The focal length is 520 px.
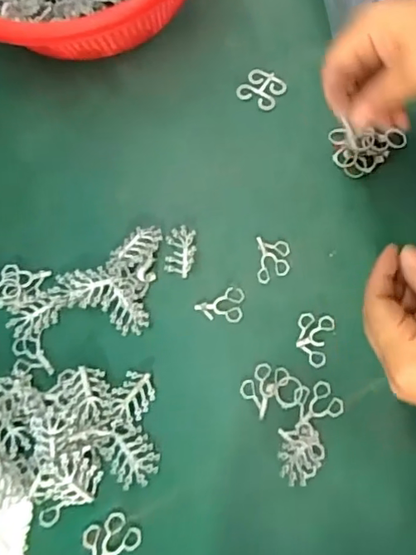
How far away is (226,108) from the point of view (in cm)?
43.6

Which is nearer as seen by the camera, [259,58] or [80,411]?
[80,411]

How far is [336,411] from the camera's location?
377mm

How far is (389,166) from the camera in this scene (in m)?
0.401

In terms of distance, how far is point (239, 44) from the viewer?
450mm

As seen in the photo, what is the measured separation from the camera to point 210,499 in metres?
0.387

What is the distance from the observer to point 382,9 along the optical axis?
0.280 m

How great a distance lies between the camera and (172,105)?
1.471 feet

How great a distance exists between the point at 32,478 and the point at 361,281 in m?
0.253

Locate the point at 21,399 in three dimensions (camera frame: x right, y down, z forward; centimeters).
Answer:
(-12.0, 7.5, 40.6)

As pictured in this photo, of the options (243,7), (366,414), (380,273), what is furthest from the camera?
(243,7)

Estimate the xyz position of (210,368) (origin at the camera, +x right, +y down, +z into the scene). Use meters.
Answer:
(0.006, 0.060, 0.399)

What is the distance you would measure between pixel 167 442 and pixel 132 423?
27mm

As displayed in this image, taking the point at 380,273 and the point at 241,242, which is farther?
the point at 241,242

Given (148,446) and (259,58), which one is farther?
(259,58)

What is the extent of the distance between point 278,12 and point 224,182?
0.177 m

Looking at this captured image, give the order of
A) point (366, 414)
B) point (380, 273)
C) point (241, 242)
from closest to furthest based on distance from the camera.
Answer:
point (380, 273), point (366, 414), point (241, 242)

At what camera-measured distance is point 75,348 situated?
0.414 meters

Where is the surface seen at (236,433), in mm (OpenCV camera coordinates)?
(24, 101, 391)

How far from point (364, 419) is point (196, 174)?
221 millimetres

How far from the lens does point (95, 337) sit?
16.27 inches

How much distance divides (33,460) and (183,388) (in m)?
0.102

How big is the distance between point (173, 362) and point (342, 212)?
0.166 meters
